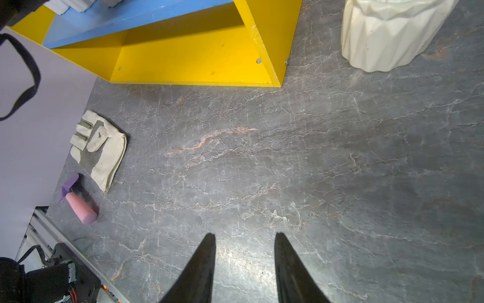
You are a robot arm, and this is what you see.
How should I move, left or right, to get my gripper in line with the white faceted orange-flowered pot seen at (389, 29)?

Right

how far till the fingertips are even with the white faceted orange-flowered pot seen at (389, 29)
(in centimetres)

Approximately 12.3 cm

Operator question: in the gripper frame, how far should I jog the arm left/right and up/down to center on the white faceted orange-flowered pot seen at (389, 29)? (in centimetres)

Right 13.3 cm; up 10.8 cm

